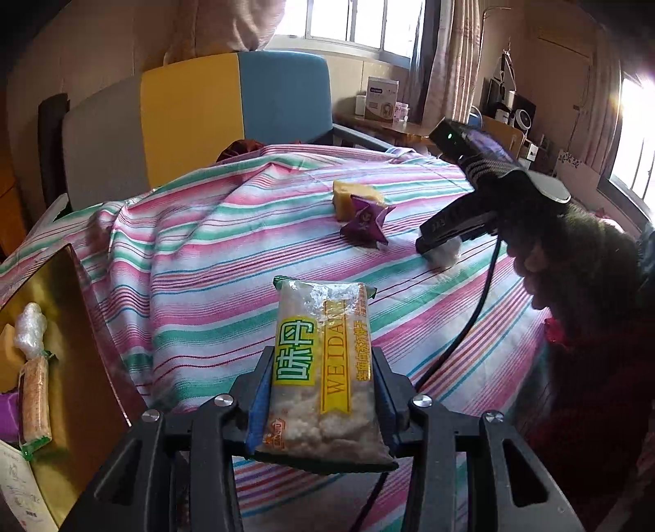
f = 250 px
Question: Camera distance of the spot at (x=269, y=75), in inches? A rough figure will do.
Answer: The spot at (x=269, y=75) sits about 27 inches away.

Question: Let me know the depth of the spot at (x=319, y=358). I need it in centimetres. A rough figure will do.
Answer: Estimated at 10 centimetres.

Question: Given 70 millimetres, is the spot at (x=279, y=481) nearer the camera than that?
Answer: no

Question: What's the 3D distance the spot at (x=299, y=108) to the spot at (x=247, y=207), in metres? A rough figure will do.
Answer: Just about 0.76 metres.

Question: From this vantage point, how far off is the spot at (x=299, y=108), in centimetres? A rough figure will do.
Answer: 80 centimetres.

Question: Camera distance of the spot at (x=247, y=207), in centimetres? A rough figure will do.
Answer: Roughly 32 centimetres from the viewpoint.

